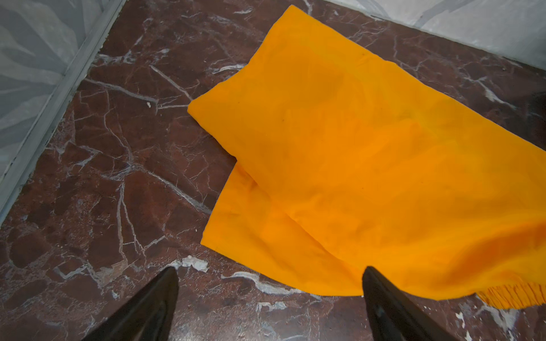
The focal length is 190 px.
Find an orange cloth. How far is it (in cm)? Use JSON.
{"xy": [374, 175], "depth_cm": 24.7}
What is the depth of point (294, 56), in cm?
29.4
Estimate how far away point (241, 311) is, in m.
0.227
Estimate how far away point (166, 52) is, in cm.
29.9
